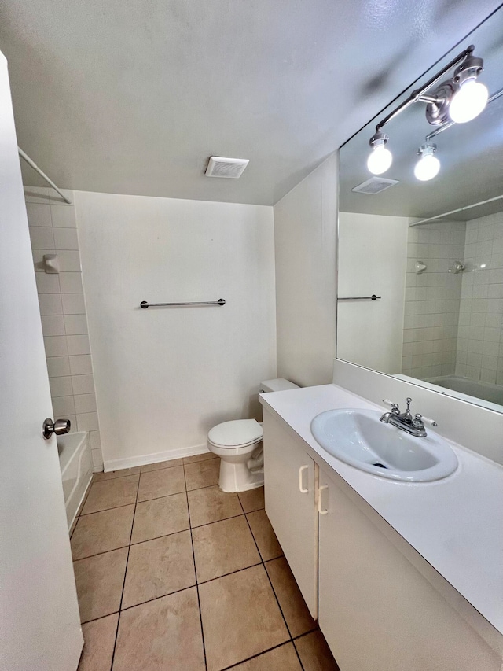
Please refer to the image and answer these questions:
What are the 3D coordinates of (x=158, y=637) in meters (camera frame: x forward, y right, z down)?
(1.04, -0.37, 1.21)

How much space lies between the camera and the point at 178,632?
41.5 inches

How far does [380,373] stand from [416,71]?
1172mm

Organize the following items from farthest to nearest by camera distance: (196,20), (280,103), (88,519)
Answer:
1. (88,519)
2. (280,103)
3. (196,20)

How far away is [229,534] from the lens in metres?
1.48

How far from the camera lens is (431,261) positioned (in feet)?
3.41

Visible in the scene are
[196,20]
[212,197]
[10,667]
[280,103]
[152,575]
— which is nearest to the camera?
[10,667]

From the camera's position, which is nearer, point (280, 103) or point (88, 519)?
point (280, 103)

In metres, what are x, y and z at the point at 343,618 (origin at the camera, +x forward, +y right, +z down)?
(0.78, 0.28, 0.85)

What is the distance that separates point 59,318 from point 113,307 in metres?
0.37

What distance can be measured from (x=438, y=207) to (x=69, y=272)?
7.20 ft

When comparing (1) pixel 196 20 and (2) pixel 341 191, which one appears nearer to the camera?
(1) pixel 196 20

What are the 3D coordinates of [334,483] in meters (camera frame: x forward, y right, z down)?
(0.80, 0.25, 0.45)

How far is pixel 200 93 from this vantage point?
1.02 meters

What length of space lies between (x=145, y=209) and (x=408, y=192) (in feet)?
5.65

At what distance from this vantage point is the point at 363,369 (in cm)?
133

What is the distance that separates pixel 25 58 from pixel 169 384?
6.06 feet

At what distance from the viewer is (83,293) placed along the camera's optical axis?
1.90 metres

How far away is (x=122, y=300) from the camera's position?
1979mm

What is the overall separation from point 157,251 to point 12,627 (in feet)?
6.36

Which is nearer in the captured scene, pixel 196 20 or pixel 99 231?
pixel 196 20

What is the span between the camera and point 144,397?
6.88ft

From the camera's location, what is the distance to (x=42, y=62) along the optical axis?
0.87m
